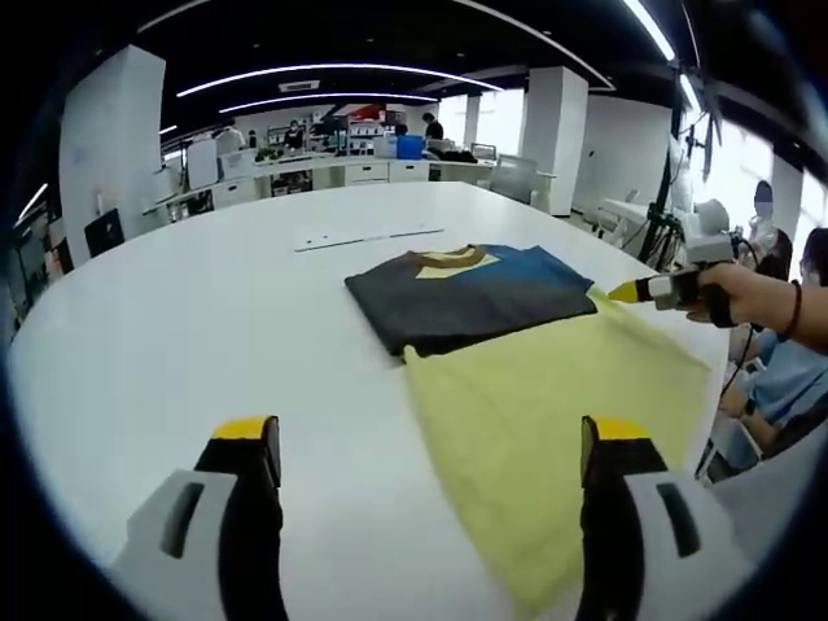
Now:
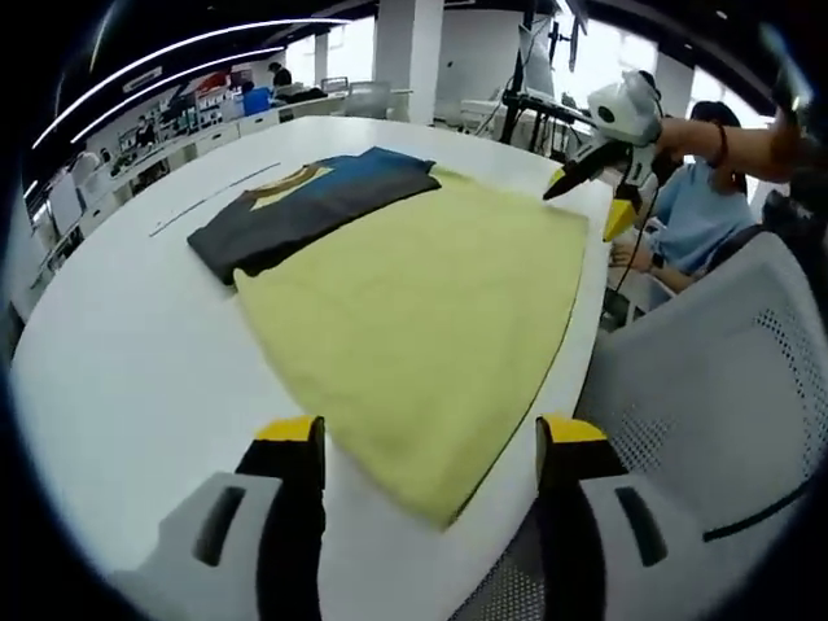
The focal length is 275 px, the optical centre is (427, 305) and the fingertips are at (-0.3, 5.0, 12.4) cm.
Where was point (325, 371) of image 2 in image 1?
[485, 480]
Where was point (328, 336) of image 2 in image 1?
[493, 448]
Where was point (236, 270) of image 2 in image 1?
[407, 346]
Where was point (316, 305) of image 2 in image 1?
[485, 414]
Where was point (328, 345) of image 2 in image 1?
[492, 457]
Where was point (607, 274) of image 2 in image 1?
[712, 426]
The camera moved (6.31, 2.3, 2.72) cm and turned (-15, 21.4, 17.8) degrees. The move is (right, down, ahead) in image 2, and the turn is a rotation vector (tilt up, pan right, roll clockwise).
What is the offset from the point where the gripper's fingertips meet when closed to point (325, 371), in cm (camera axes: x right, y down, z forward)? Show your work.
Match in image 1: (485, 480)
Lens distortion: too large to triangulate
Depth ~ 15.2 cm
Right of the camera ~ -6.0 cm
Down from the camera ~ 3.9 cm
Offset = (right, down, depth) - fingertips = (-6.0, 3.9, 15.2) - (-0.3, 5.0, 12.4) = (-5.7, -1.1, 2.8) cm
If I closed now, would that point be between the fingertips? no
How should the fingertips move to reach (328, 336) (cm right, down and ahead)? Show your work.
Match in image 1: (493, 448)
Lens distortion: too large to triangulate
Depth ~ 16.9 cm
Right of the camera ~ -6.4 cm
Down from the camera ~ 2.0 cm
Offset = (right, down, depth) - fingertips = (-6.4, 2.0, 16.9) - (-0.3, 5.0, 12.4) = (-6.1, -3.0, 4.5) cm
If I closed now, would that point be between the fingertips? no
